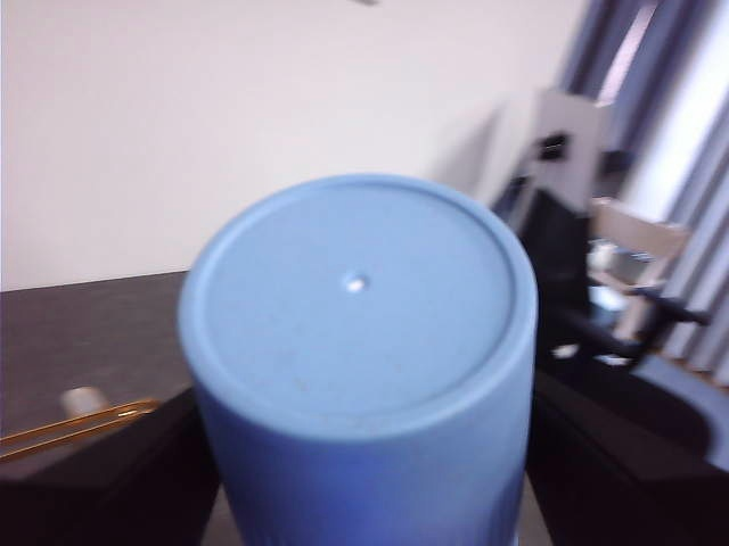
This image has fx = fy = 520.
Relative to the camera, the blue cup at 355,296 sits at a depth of 82 mm.
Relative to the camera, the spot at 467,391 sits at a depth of 70 mm.
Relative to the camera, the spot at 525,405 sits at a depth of 85 mm.
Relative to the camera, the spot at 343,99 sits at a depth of 852 mm.
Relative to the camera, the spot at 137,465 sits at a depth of 84 mm.
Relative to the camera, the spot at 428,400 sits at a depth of 70 mm.
